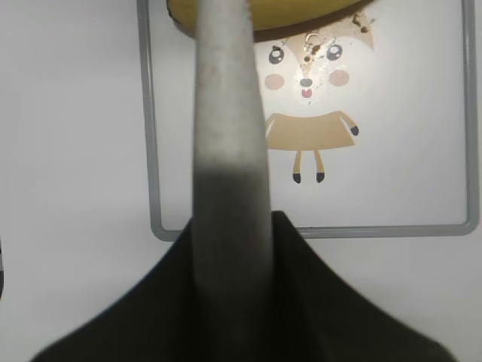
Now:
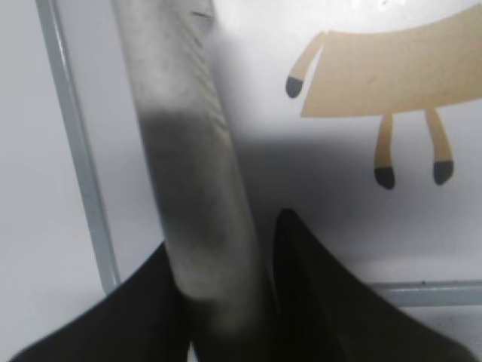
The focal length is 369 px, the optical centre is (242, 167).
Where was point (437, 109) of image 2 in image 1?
[319, 150]
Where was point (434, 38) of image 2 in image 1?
[318, 122]
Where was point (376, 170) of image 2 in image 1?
[293, 174]
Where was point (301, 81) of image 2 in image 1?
[265, 132]
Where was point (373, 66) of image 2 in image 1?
[294, 130]
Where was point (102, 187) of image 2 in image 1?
[158, 173]
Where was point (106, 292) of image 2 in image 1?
[145, 235]
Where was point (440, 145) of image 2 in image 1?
[319, 165]
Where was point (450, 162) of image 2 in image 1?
[323, 173]
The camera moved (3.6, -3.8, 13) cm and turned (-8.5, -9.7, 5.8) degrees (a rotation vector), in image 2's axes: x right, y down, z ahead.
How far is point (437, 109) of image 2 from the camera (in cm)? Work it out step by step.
Same point in image 1: (319, 150)
Lens distortion: small
With the camera's turn undone = (319, 150) rotated by (8.5, 9.7, -5.8) degrees = (384, 80)
Parallax in x = 384 − 437 = -53 px
Pixels from centre = 384 − 242 = 142 px
Depth = (focal length × move right − pixels from centre × move ahead) ÷ parallax = (369 × 3.6 − 142 × 13) ÷ (-53) = (1328.4 − 1846) ÷ (-53) = -517.6 ÷ (-53) = 9.8 cm
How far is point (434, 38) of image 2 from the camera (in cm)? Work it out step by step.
Same point in image 1: (318, 122)
Lens distortion: small
With the camera's turn undone = (318, 122) rotated by (8.5, 9.7, -5.8) degrees = (381, 50)
Parallax in x = 381 − 434 = -53 px
Pixels from centre = 381 − 242 = 139 px
Depth = (focal length × move right − pixels from centre × move ahead) ÷ parallax = (369 × 3.6 − 139 × 13) ÷ (-53) = (1328.4 − 1807) ÷ (-53) = -478.6 ÷ (-53) = 9.0 cm
